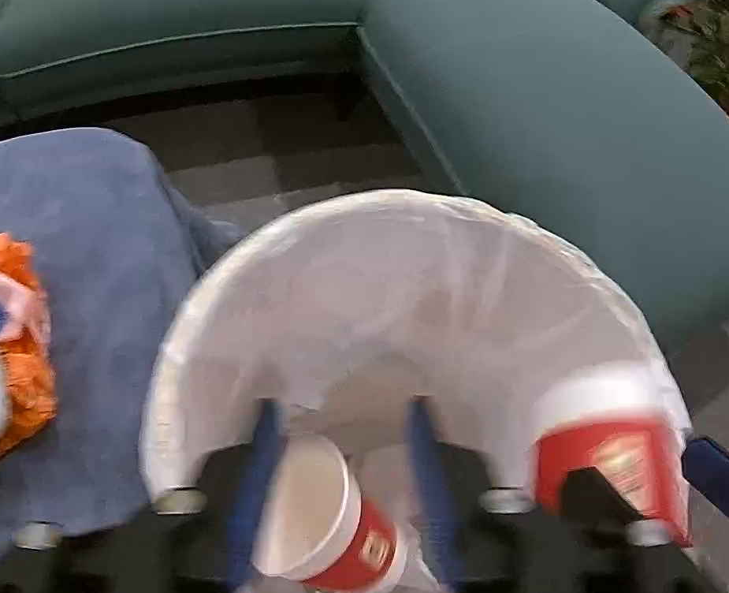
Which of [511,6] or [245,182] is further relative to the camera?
[245,182]

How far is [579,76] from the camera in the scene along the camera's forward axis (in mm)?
659

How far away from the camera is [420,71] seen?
66.0cm

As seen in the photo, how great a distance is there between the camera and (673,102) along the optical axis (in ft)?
2.288

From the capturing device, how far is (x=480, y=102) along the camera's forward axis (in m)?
0.590

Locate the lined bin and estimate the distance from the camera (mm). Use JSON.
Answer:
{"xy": [420, 277], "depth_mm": 287}

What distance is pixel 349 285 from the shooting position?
279mm

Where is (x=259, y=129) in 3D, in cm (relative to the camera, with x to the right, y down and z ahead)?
(-23.5, -37.6, 103.2)

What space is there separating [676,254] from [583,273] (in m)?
0.367

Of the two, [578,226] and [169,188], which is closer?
[169,188]

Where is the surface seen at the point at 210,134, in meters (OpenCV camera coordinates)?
(-0.341, -0.360, 0.997)

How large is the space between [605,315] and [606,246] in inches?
11.09

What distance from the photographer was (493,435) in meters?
0.343

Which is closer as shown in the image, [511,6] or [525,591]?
[525,591]

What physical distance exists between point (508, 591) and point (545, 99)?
0.662 m

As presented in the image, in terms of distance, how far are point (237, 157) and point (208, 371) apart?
874mm

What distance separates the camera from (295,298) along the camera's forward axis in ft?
0.846

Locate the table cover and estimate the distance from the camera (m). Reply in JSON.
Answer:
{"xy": [105, 214], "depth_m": 0.312}

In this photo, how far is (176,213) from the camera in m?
0.345
